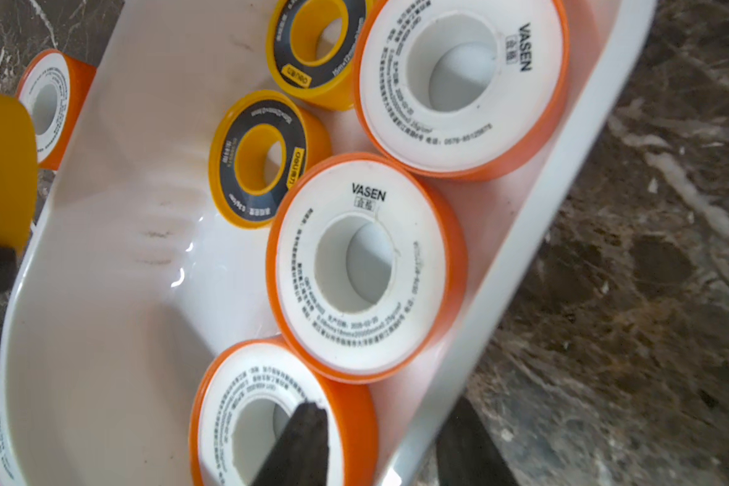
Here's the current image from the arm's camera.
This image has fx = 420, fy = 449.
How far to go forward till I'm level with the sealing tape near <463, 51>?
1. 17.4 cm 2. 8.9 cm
2
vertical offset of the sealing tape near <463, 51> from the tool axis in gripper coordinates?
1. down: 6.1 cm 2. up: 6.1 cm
2
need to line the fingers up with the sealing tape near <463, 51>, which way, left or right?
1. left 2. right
2
